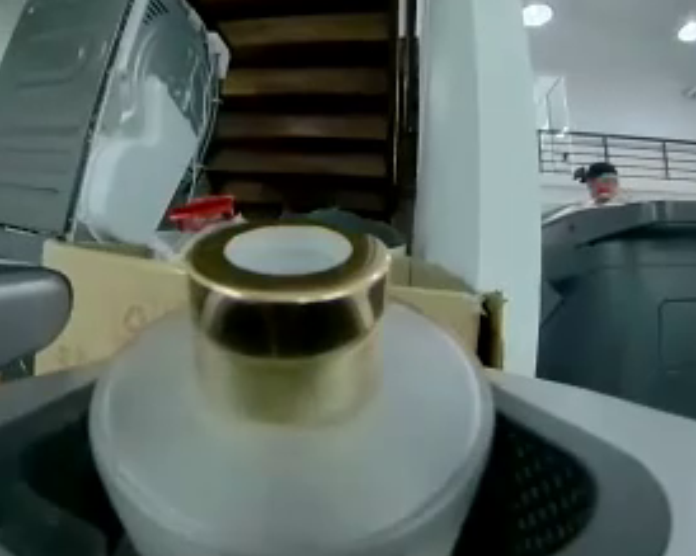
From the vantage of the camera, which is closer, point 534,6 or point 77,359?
point 77,359

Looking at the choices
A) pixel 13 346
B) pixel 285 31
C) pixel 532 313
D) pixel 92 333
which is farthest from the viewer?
pixel 285 31

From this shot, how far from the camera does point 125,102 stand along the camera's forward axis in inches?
29.92

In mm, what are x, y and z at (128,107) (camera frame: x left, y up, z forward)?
(530, 391, 772)

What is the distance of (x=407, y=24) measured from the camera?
1.508 meters

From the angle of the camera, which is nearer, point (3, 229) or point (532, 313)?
point (532, 313)

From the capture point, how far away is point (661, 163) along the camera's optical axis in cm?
502.0

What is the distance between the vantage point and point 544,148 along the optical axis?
5448 millimetres

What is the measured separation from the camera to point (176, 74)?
0.923m

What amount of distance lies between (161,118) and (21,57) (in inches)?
18.16

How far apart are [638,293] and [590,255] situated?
0.109 metres

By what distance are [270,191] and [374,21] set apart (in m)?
1.278

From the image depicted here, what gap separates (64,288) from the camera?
10.9cm

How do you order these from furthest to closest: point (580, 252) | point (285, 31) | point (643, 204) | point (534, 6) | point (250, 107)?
point (534, 6) > point (250, 107) > point (285, 31) > point (580, 252) > point (643, 204)

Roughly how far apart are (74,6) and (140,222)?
62.9 centimetres

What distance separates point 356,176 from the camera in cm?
214.3

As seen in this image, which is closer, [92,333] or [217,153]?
[92,333]

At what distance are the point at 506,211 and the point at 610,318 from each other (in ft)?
1.001

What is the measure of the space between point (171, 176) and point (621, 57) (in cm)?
668.5

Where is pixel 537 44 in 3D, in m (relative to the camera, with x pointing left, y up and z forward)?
(-2.903, 3.269, 4.744)

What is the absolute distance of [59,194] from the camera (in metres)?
0.683

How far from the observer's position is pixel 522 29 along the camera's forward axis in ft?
1.784

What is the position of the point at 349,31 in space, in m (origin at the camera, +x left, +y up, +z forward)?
(-0.025, 1.071, 1.466)
